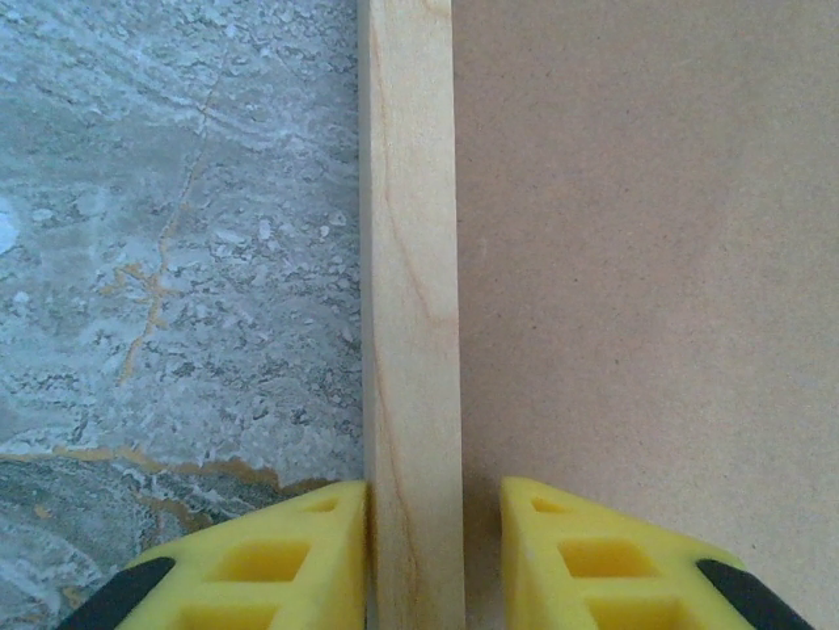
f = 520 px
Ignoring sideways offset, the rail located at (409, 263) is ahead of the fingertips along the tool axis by 0.5 in.
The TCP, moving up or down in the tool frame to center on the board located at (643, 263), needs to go 1.3 in up.
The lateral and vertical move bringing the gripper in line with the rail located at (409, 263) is 0.2 in to the left and 1.7 in up.
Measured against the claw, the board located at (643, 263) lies right.
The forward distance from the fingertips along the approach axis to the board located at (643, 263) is 1.5 in.
